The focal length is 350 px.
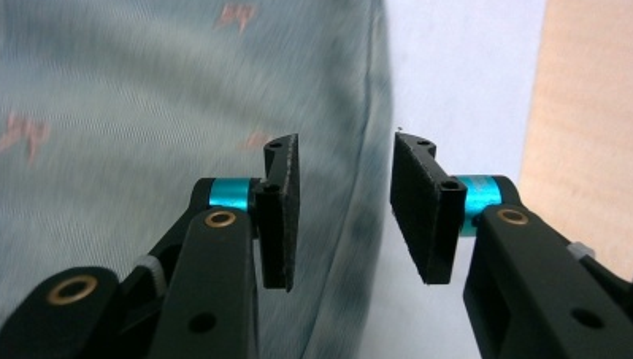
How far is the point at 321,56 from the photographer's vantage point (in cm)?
17.8

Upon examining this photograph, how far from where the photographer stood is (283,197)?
3.17 inches

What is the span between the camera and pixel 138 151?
0.516 feet

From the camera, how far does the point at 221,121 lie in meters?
0.167

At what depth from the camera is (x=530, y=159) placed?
17.4 centimetres

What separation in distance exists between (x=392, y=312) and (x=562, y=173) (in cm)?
11.3

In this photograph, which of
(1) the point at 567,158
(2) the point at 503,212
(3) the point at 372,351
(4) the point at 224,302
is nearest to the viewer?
(4) the point at 224,302

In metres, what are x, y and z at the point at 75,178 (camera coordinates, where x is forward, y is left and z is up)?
(0.152, 0.107, 0.000)

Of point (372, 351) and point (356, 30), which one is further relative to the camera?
point (356, 30)

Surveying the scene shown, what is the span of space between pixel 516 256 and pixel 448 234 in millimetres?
22

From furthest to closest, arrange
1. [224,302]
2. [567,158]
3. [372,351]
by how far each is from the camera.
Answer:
[567,158] → [372,351] → [224,302]

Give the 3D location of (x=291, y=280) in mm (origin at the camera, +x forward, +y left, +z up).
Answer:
(95, 7, -28)

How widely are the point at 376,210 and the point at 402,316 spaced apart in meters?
0.045

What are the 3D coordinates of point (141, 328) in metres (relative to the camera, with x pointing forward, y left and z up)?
(0.057, 0.029, -0.025)

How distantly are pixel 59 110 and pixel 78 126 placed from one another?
0.013 meters

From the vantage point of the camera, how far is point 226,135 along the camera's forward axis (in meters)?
0.165

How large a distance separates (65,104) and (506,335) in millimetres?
194

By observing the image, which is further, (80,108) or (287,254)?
(80,108)

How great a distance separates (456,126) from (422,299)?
0.261 ft

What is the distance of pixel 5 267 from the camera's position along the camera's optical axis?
0.465ft

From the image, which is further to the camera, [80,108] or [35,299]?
[80,108]

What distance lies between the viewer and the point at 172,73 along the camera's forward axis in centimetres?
16.9

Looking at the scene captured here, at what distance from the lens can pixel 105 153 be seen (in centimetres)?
15.6
